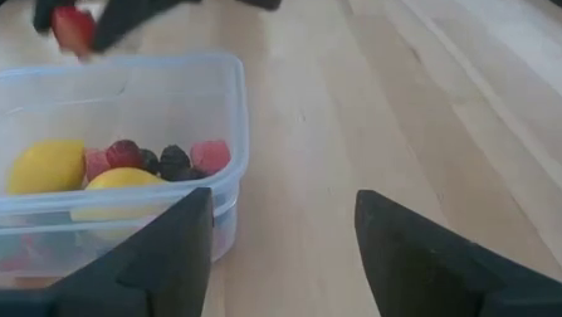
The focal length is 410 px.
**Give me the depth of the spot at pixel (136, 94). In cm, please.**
Somewhere near 26.1 cm.

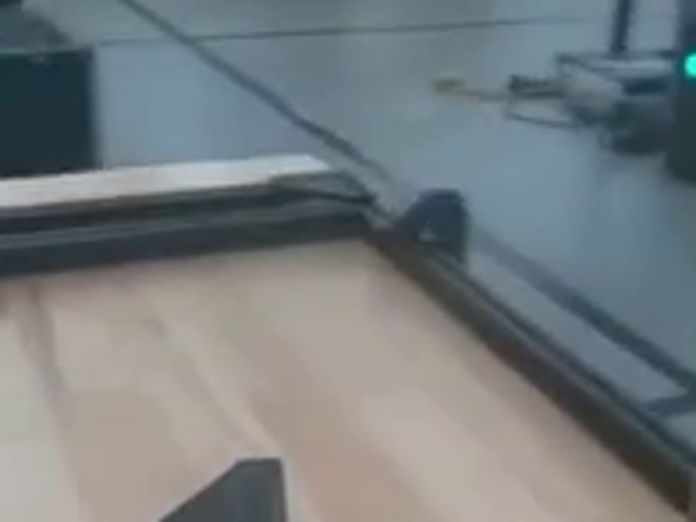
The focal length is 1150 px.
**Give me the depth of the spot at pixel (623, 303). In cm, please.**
Somewhere near 268.7 cm.

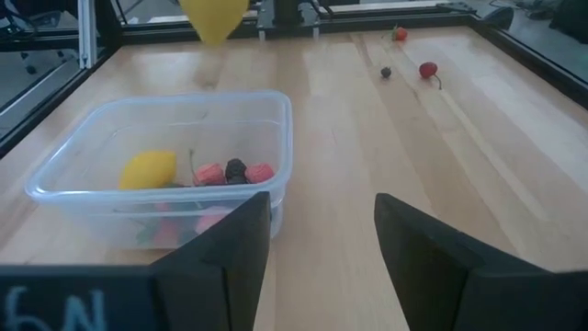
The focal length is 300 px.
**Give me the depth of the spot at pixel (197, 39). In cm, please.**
Somewhere near 59.5 cm.

